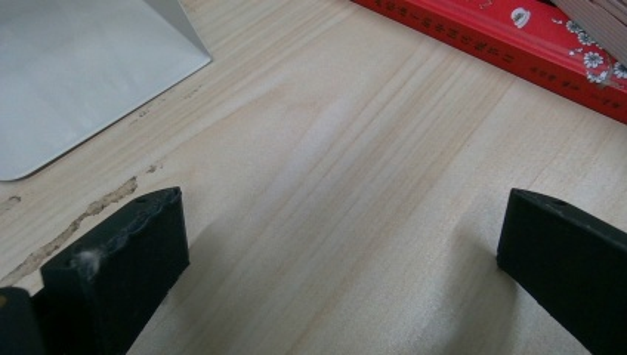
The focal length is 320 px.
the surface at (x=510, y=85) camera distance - 127mm.
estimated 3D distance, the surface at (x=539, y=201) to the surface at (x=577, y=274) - 17mm.
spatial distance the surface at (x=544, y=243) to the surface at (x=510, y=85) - 80mm.
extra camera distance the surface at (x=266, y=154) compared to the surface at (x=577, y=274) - 47mm.
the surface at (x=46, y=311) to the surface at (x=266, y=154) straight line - 73mm.
